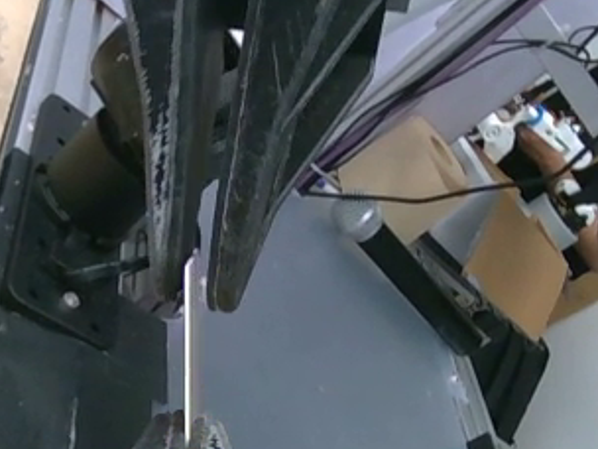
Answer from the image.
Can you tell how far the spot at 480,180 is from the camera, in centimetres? The camera is 101 centimetres from the spot at 480,180.
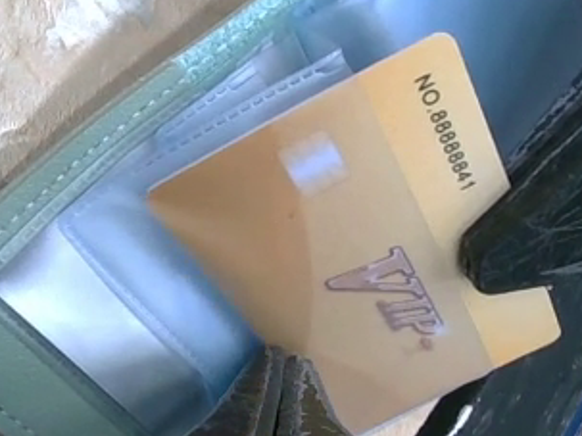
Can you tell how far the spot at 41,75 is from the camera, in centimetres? The camera is 12 centimetres from the spot at 41,75.
